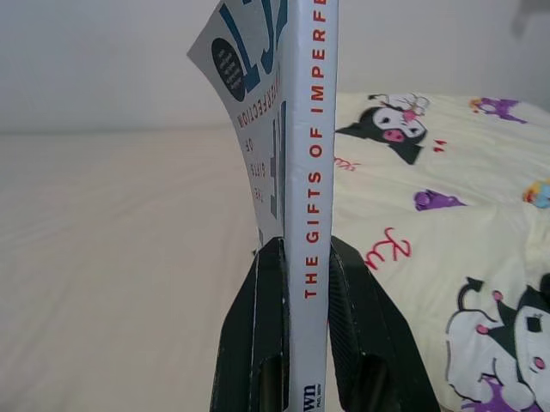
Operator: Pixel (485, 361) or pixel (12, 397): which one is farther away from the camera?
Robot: pixel (12, 397)
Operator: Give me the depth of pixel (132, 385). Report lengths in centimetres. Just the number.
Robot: 42.3
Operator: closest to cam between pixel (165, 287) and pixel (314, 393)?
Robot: pixel (314, 393)
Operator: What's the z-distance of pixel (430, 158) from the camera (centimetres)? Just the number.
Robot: 69.1
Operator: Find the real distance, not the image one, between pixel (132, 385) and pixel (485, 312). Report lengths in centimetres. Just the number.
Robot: 41.8
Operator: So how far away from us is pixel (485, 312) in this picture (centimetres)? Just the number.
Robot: 36.3
